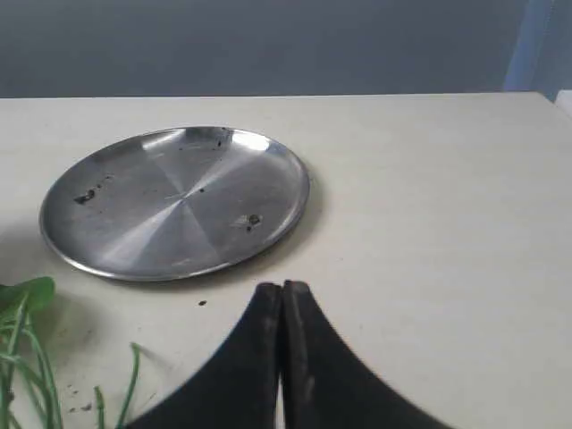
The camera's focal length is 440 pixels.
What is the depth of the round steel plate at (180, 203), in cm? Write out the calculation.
Real size ~ 25.3 cm
Edges: (42, 230), (308, 177)
Size in the image = sqrt((308 - 42)**2 + (230 - 177)**2) = 271 px
Depth = focal length * real size / size in the image = 440 * 25.3 / 271 = 41.1 cm
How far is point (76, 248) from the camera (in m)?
0.39
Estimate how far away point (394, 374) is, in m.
0.29
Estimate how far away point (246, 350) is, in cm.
8.2
